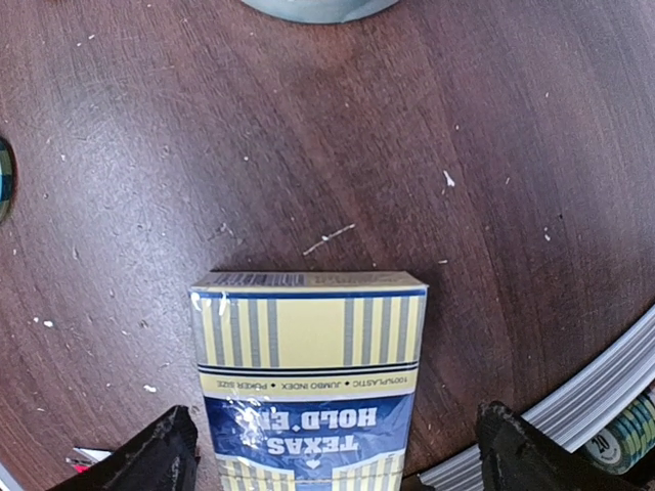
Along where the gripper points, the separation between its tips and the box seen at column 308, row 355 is 0.9 centimetres.
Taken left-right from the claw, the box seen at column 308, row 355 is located 0.8 centimetres left.
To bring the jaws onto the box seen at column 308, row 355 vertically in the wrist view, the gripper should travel 2.2 centimetres up.
